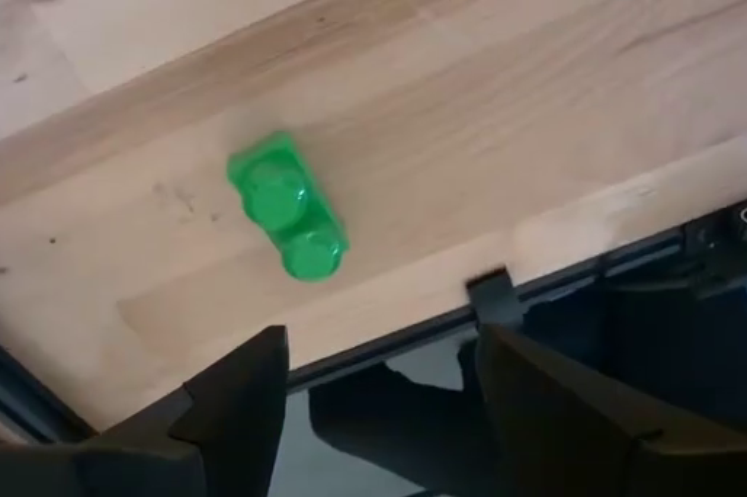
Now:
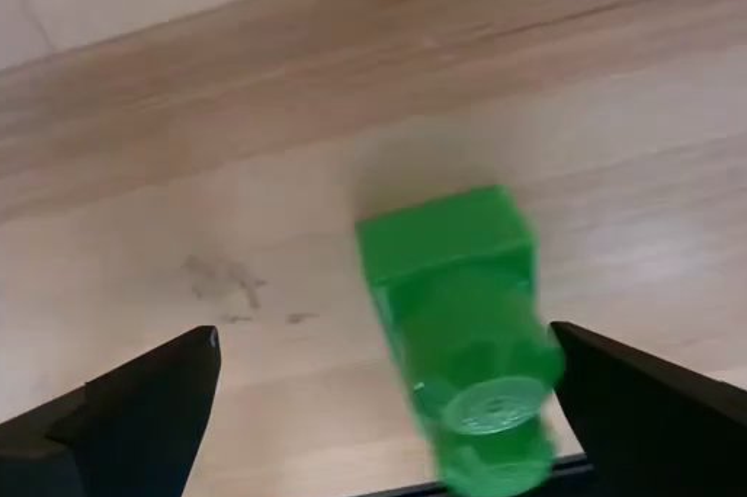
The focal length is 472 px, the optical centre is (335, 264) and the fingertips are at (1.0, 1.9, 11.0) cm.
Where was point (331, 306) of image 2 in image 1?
[229, 206]
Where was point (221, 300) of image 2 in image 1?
[174, 209]
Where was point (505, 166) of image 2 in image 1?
[279, 120]
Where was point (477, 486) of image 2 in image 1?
[302, 263]
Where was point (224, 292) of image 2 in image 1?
[174, 205]
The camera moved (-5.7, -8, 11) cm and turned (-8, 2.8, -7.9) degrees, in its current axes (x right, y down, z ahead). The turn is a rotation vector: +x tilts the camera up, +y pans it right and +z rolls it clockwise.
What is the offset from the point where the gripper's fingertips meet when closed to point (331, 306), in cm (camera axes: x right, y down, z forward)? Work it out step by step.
Match in image 1: (229, 206)
Lens distortion: small
With the camera's turn undone = (229, 206) rotated by (8, -2.8, 7.9) degrees = (215, 120)
Disparity in y = 120 - 306 = -186 px
Pixels from centre = 120 - 264 = -144 px
Depth = (focal length * move down - pixels from centre * move ahead) / disparity = (472 * (-8) - (-144) * 11) / (-186) = (-3776 - (-1584)) / (-186) = -2192 / (-186) = 11.8 cm
Right of the camera = (x - centre x) * depth / focal length = (331 - 335) * 11.8 / 472 = -0.1 cm
Down from the camera = (y - centre y) * depth / focal length = (306 - 264) * 11.8 / 472 = 1.1 cm
From the fingertips = (right, down, depth) - fingertips = (-0.1, 1.1, 11.8) - (1.0, 1.9, 11.0) = (-1.1, -0.8, 0.8) cm
Between the fingers? maybe
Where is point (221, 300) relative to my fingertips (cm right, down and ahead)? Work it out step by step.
Match in image 1: (174, 209)
Lens distortion: small
With the camera's turn undone = (174, 209) rotated by (8, -2.8, 7.9) degrees = (157, 115)
Disparity in y = 115 - 300 = -185 px
Pixels from centre = 115 - 264 = -149 px
Depth = (focal length * move down - pixels from centre * move ahead) / disparity = (472 * (-8) - (-149) * 11) / (-185) = (-3776 - (-1639)) / (-185) = -2137 / (-185) = 11.6 cm
Right of the camera = (x - centre x) * depth / focal length = (221 - 335) * 11.6 / 472 = -2.8 cm
Down from the camera = (y - centre y) * depth / focal length = (300 - 264) * 11.6 / 472 = 0.9 cm
From the fingertips = (right, down, depth) - fingertips = (-2.8, 0.9, 11.6) - (1.0, 1.9, 11.0) = (-3.8, -1.0, 0.6) cm
Between the fingers? maybe
